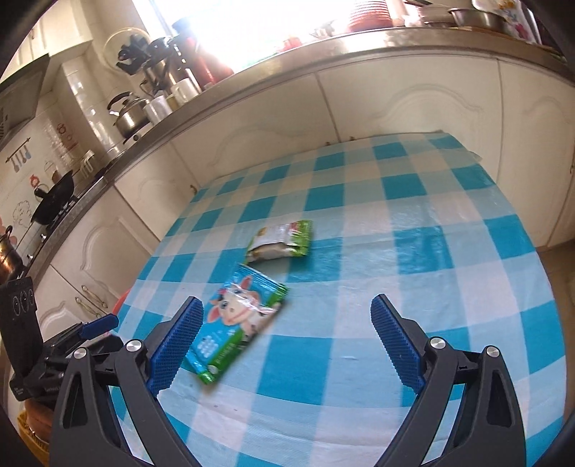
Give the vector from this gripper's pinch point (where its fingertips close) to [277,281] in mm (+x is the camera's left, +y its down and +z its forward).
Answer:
(13, 9, 99)

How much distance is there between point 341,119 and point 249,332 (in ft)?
1.324

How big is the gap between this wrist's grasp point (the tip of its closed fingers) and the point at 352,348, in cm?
7.1

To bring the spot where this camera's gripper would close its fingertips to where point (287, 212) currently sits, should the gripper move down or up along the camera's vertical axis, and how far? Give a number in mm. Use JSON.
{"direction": "up", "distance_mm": 73}

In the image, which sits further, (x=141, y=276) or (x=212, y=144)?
(x=212, y=144)

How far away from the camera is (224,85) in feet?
1.146

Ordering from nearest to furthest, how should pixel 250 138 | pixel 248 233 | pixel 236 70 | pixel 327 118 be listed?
pixel 248 233 → pixel 327 118 → pixel 250 138 → pixel 236 70

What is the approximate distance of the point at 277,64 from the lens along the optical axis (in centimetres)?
30.7

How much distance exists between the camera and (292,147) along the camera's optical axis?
0.457 meters

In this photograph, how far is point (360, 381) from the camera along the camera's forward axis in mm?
128

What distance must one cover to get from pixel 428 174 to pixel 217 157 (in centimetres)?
46.6

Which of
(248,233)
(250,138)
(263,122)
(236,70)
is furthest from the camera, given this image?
(236,70)

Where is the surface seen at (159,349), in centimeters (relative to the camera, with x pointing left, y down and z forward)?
(4.9, 4.2, 6.6)

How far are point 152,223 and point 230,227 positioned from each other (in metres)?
0.650

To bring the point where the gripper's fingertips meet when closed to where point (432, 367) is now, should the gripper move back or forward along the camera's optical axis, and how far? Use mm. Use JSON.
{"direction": "back", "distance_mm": 74}

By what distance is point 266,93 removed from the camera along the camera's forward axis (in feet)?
1.222

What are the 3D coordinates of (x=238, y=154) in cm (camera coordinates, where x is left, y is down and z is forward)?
(12.1, -20.0, 49.5)

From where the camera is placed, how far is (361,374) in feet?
0.432

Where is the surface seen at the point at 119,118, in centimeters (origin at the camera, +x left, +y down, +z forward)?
(74.7, -52.7, 65.2)

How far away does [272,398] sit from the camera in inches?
5.50

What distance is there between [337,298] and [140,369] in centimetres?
16.5

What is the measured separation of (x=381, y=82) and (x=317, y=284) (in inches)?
14.75

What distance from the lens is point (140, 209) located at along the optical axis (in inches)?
29.02

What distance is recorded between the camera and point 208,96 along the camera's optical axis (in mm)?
370

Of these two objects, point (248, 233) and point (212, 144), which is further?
point (212, 144)

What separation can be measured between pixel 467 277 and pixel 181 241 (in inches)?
16.77
